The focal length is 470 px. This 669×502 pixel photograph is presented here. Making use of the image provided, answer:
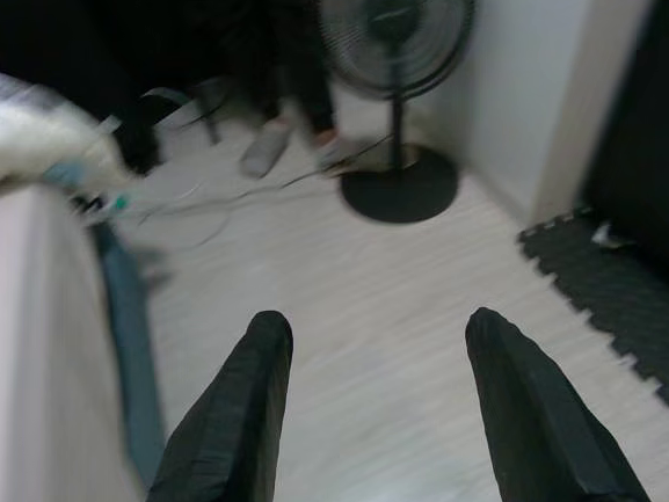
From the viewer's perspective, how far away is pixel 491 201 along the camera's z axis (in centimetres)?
120.4

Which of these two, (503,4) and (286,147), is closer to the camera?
(503,4)

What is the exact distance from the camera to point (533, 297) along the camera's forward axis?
0.999m

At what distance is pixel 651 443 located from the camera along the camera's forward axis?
31.08 inches

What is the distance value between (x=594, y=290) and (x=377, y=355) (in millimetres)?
475

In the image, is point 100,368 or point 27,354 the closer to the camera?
point 27,354

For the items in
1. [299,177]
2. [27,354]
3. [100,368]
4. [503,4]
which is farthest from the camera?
[299,177]

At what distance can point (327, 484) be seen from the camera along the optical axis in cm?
79.3

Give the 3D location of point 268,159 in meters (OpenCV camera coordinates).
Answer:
(-0.193, -0.269, 1.395)

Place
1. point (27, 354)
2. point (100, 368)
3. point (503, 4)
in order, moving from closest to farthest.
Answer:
point (27, 354), point (100, 368), point (503, 4)

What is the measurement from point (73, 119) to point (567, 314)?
0.986 meters

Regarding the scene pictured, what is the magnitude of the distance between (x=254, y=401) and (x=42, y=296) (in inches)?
24.41

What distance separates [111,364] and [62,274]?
0.143m

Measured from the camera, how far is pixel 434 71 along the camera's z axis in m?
0.983

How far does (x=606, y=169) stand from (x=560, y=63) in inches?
10.63

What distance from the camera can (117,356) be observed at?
2.384 ft

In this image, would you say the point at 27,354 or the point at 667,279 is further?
the point at 667,279

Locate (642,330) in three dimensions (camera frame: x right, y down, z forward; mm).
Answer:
(601, 156, 906)

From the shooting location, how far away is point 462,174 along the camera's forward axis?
4.203ft

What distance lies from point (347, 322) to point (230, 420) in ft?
3.100

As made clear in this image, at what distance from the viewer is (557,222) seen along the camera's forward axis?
1097mm

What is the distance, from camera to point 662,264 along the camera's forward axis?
0.955 m

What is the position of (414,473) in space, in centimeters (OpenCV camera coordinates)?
(13.5, 37.5, 79.3)
